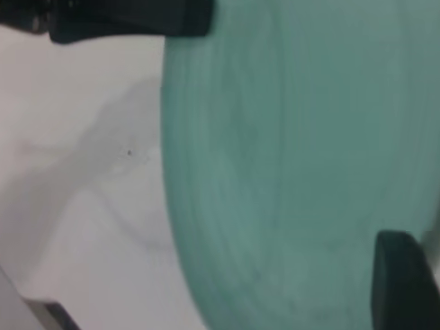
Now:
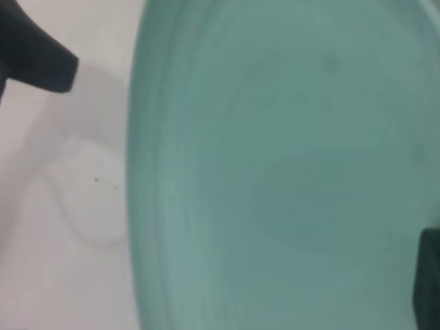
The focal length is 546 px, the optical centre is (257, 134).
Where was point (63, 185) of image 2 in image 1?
[95, 158]
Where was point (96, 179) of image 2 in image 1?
[128, 153]
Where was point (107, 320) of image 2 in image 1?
[133, 291]
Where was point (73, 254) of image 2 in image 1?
[102, 225]
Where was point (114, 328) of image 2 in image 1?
[140, 299]
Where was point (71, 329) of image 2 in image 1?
[97, 298]
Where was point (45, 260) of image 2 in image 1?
[74, 229]
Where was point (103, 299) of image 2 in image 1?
[130, 271]
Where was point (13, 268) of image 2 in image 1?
[43, 236]
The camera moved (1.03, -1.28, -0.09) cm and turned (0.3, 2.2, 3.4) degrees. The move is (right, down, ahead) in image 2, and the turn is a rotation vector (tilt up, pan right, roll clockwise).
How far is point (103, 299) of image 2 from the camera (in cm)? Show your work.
In image 1: (130, 271)
Lens distortion: small
Without the rotation = (130, 271) rotated by (-0.3, -2.2, -3.4) degrees = (116, 283)
Disparity in y = 283 − 299 = -16 px
Pixels from centre = 283 − 134 = 149 px
Depth = (focal length × move down − pixels from centre × move ahead) / disparity = (546 × (-1.28) − 149 × (-0.09)) / (-16) = (-698.88 − (-13.41)) / (-16) = -685.47 / (-16) = 42.8 cm
